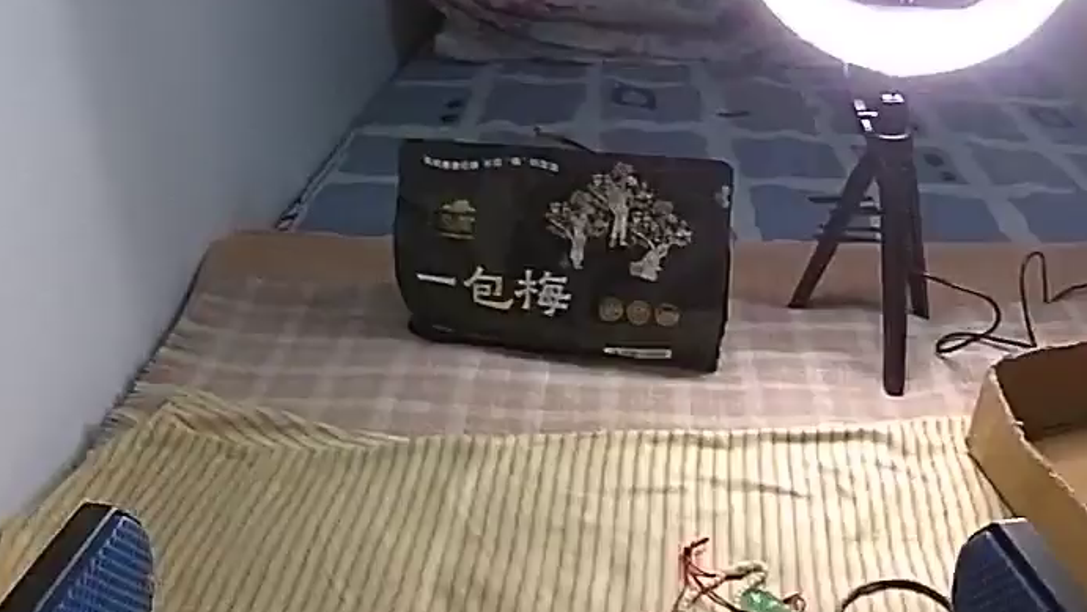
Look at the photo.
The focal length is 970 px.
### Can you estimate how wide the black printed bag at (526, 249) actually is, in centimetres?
14.6 centimetres

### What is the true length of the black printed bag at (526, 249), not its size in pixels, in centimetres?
24.0 centimetres

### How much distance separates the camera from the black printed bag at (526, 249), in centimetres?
68.1 centimetres

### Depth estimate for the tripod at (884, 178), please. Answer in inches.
25.4 inches

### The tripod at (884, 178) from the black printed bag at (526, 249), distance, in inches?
10.1 inches

